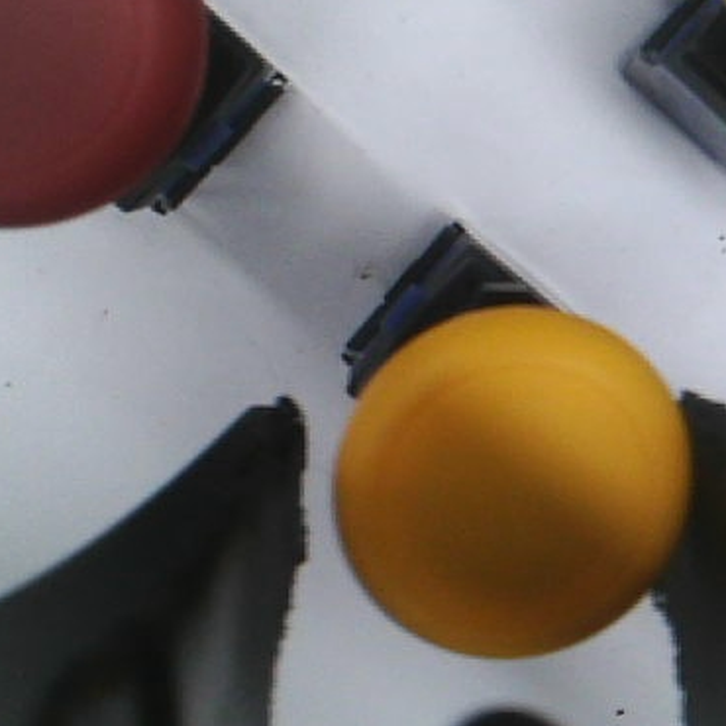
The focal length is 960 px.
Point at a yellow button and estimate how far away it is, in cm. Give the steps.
Pixel: (513, 467)
Edges: (385, 608), (638, 354)
Size in pixels = √((638 − 385)² + (608 − 354)²) = 359 px
True size ≈ 3.7 cm
Distance = focal length × true size / size in pixels = 960 × 3.7 / 359 = 9.9 cm
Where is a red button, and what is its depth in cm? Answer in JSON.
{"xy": [30, 14], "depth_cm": 9.2}
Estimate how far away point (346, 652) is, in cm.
18.3
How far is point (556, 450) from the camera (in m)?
0.101
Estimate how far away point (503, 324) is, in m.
0.104
